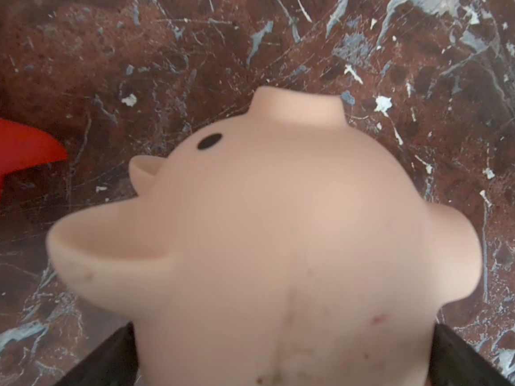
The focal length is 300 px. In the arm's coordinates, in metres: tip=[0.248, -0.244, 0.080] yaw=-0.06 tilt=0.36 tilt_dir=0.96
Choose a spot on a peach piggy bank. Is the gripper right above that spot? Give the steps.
Peach piggy bank: at (281, 265)
Going straight down, the gripper lands at: (281, 342)
Gap right in the picture ~ -0.004 m
Gap up in the picture ~ 0.037 m
Picture right, in the arm's axes = (cos(yaw), sin(yaw)) = (cos(-0.06), sin(-0.06)) = (0.998, -0.060)
Picture up, in the arm's axes = (-sin(yaw), cos(yaw)) = (0.060, 0.998)
Move = gap right * picture right + gap up * picture up = -0.004 * (0.998, -0.060) + 0.037 * (0.060, 0.998) = (-0.002, 0.037) m
New position = tip + move = (0.248, -0.244) + (-0.002, 0.037) = (0.246, -0.207) m
Distance to move = sqrt((-0.002)**2 + 0.037**2) = 0.037 m
Lined up (within 0.02 m)? 0.037 >= 0.02, so no
